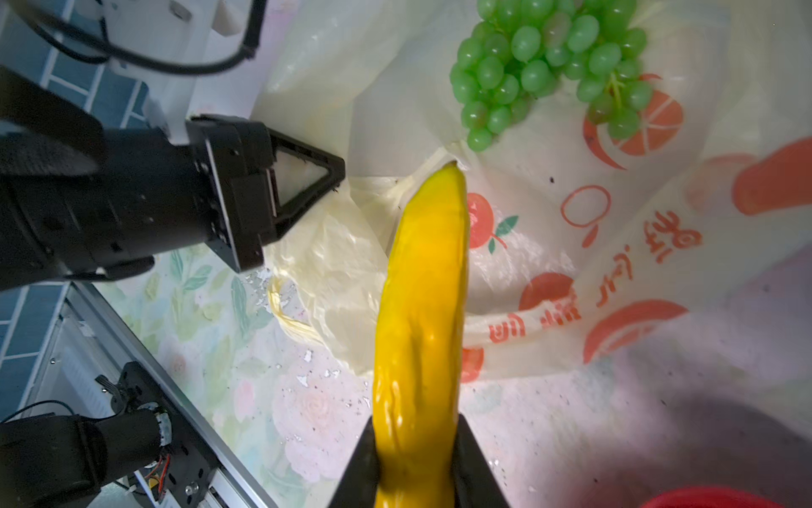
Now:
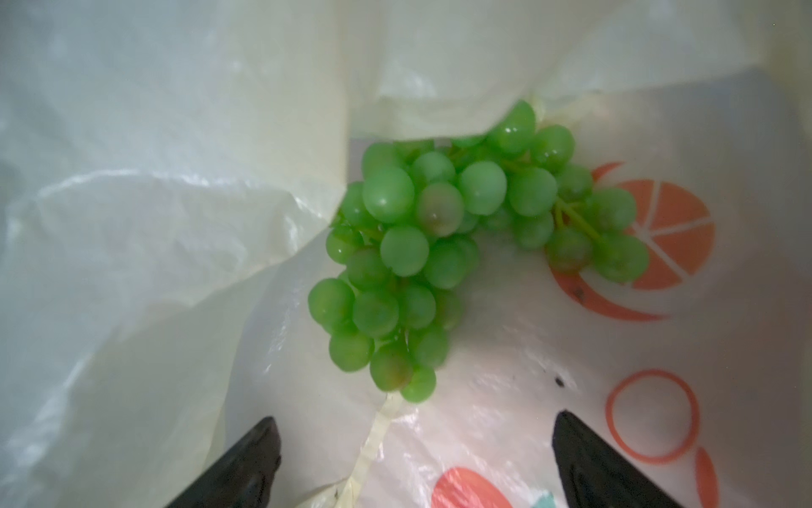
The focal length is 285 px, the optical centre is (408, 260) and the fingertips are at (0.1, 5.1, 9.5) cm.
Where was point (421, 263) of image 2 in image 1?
[529, 56]
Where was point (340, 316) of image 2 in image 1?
[472, 62]
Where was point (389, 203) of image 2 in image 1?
[535, 9]
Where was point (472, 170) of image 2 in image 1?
[585, 18]
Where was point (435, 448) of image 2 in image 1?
[469, 179]
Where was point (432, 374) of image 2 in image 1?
[492, 134]
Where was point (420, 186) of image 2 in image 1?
[554, 9]
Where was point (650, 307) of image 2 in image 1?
[620, 161]
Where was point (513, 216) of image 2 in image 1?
[582, 74]
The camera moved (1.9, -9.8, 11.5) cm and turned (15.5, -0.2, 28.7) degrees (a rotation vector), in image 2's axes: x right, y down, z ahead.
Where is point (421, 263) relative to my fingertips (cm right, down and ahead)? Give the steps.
Same point in image 1: (529, 56)
Lens distortion: small, but non-square pixels can throw off triangulation
Estimated depth ≈ 10.6 cm
Right of the camera = (x - centre x) × depth / focal length = (421 - 408) × 10.6 / 285 = 0.5 cm
Down from the camera = (y - centre y) × depth / focal length = (263 - 260) × 10.6 / 285 = 0.1 cm
From the fingertips = (right, down, depth) - fingertips = (0.5, 0.1, 10.6) - (0.1, 5.1, 9.5) = (0.4, -5.0, 1.1) cm
Between the fingers? no
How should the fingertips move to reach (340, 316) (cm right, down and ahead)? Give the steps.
Same point in image 1: (472, 62)
Lens distortion: small, but non-square pixels can throw off triangulation
Estimated depth ≈ 10.9 cm
Right of the camera = (x - centre x) × depth / focal length = (340 - 408) × 10.9 / 285 = -2.6 cm
Down from the camera = (y - centre y) × depth / focal length = (316 - 260) × 10.9 / 285 = 2.1 cm
From the fingertips = (right, down, depth) - fingertips = (-2.6, 2.1, 10.9) - (0.1, 5.1, 9.5) = (-2.7, -3.0, 1.4) cm
Between the fingers? no
